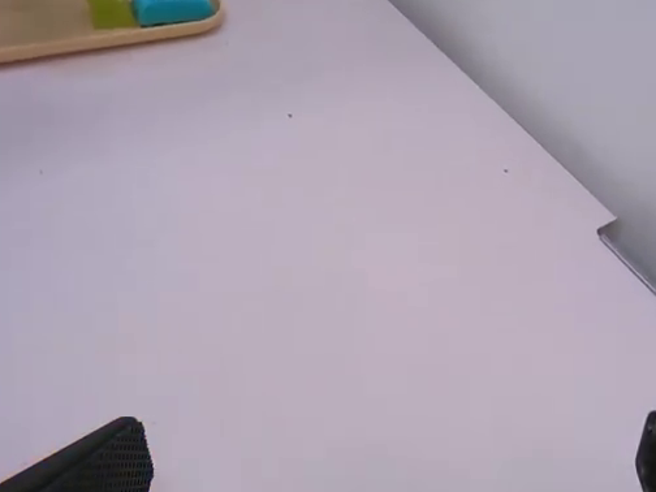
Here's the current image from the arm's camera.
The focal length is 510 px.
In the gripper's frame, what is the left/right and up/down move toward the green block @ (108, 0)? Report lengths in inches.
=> left by 8.9 in / up by 3.1 in
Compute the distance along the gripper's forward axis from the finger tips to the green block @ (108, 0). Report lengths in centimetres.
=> 38.0 cm
